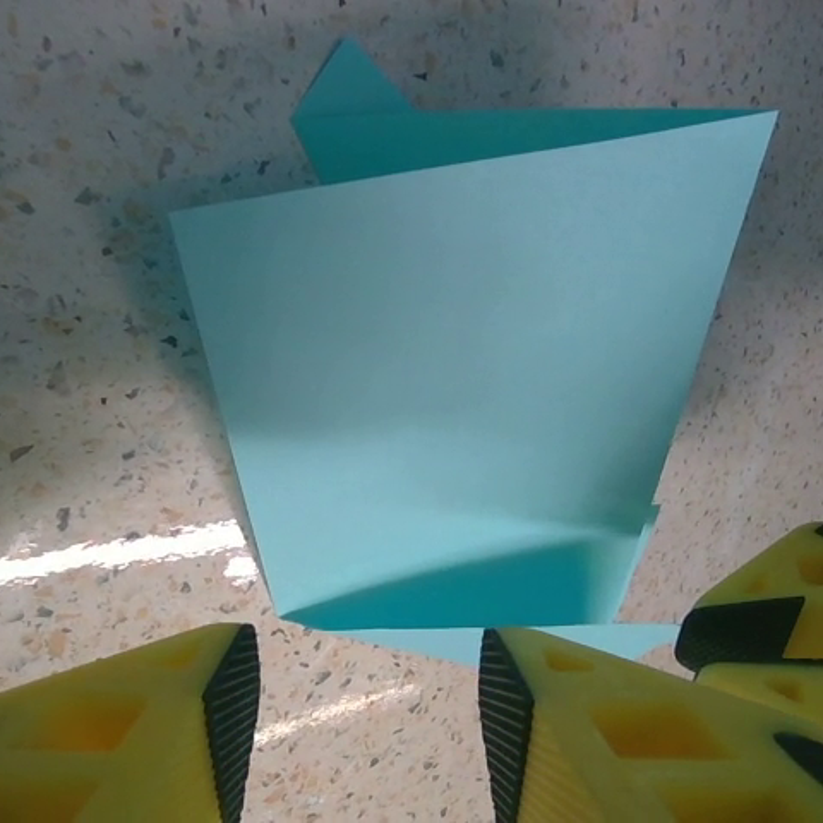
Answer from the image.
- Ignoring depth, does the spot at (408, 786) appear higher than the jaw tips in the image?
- no
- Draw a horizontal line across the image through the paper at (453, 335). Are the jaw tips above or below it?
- below
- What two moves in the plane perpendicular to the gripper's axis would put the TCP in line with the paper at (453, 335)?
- right: 15 mm / up: 30 mm
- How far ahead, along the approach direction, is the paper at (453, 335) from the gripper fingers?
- 48 mm
